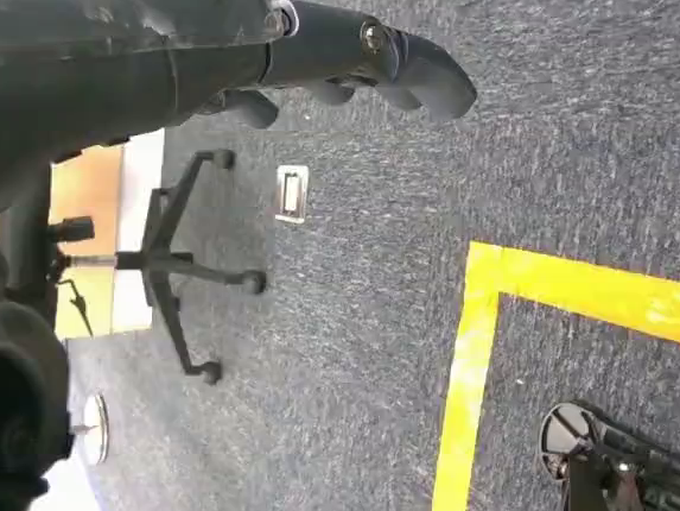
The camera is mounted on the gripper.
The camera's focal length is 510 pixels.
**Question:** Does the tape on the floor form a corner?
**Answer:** Yes, it does.

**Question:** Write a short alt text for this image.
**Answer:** Sideways view of a robot hand above an office floor

**Question:** the depth at the grey carpet located at <566, 150>? A rough figure will do.
**Answer:** Around 60 centimeters.

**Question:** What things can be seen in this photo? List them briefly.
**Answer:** Black robot hand, office chair base, carpet, yellow tape, metal floor plate, round metal base, black robotic-looking part

**Question:** Any idea how far the surface at <115, 168> is from the surface at <668, 190>? A rough figure will do.
**Answer:** Around 162 centimeters.

**Question:** Answer this for the image: the surface at <311, 508> closer to the camera than the surface at <570, 56>?
**Answer:** No.

